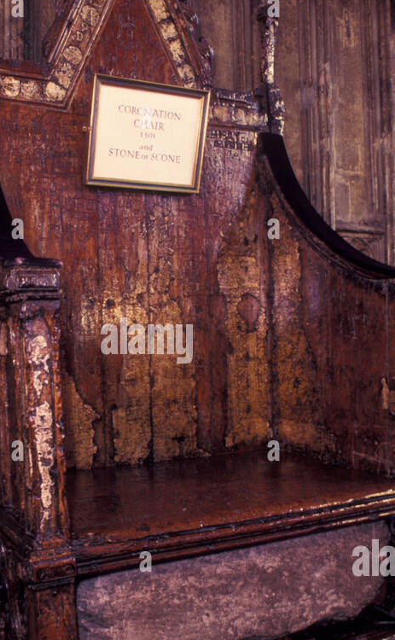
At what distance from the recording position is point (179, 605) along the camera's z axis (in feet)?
5.20

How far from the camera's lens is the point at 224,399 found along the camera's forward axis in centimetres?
245

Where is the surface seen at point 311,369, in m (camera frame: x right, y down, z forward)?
(0.41, 0.19, 2.37)

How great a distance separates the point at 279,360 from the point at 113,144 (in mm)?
998

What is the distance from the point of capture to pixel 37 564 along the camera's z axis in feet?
4.10

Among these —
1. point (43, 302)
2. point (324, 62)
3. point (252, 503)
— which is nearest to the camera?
point (43, 302)

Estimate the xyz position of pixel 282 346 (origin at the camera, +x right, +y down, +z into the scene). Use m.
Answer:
(0.32, 0.11, 2.49)

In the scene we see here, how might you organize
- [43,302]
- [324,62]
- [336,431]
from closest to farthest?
[43,302] < [336,431] < [324,62]

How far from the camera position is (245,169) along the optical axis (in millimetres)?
2609

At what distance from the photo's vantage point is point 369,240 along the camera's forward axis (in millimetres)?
3859

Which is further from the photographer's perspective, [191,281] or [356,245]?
[356,245]

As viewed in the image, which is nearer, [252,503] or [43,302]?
[43,302]

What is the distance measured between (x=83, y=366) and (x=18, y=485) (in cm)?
82

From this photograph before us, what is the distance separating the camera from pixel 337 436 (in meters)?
2.25

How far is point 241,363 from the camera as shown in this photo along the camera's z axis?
98.3 inches

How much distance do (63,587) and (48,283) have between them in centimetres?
64

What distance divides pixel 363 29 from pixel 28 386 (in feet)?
11.6

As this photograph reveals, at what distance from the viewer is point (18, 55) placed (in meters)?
2.90

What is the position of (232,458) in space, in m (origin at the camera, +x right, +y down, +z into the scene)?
(0.12, 0.50, 2.29)

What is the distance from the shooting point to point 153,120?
2.35m

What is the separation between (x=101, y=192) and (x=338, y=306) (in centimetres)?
92

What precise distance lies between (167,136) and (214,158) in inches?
9.5
